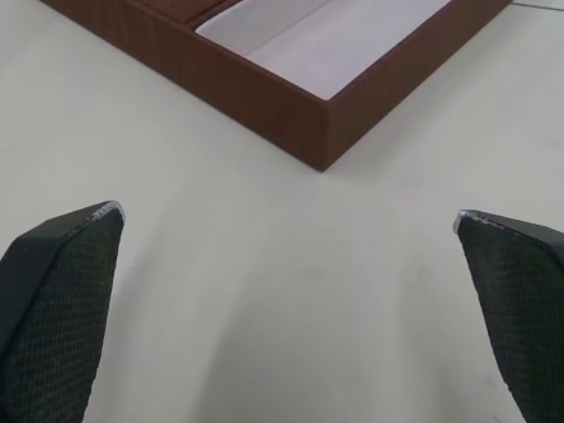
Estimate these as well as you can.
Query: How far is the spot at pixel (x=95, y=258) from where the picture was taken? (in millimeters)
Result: 85 millimetres
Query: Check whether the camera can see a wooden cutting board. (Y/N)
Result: N
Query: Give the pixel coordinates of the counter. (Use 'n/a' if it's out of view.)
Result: (x=266, y=297)
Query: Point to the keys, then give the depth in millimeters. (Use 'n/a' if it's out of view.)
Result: n/a
